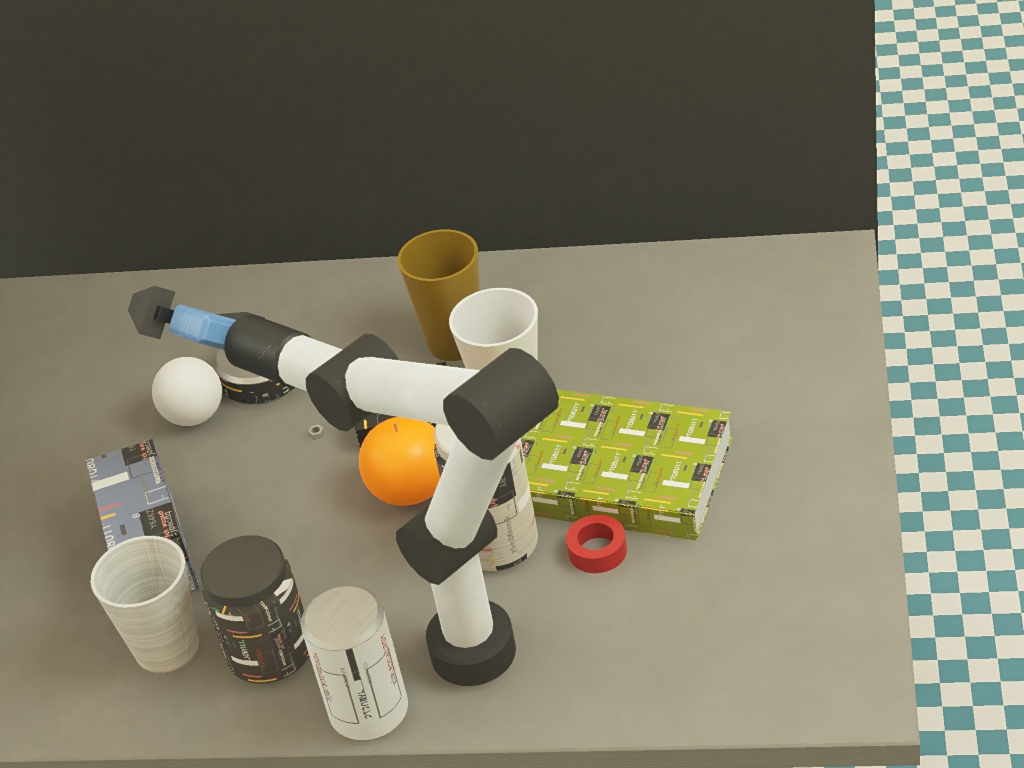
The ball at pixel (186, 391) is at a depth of one hundred eighty-nine centimetres.
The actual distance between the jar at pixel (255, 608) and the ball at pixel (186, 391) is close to thirty-four centimetres.
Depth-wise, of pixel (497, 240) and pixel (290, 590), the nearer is pixel (290, 590).
